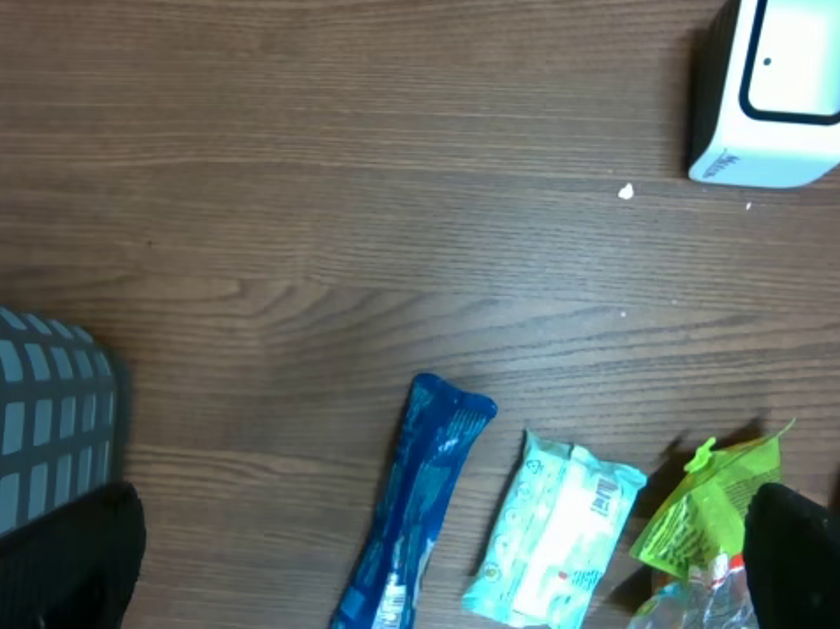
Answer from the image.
**Please say if the teal packet at pixel (571,494) is on the left or right of the tool.**
Right

**I need to line up with the long blue packet at pixel (451,414). How far sideways?**
Right 0.010m

**Along the gripper's axis, how far is the teal packet at pixel (571,494) ahead of the jaws?**
0.213m

**From where this photo was taken, how far away is the long blue packet at pixel (451,414)?**
0.377m

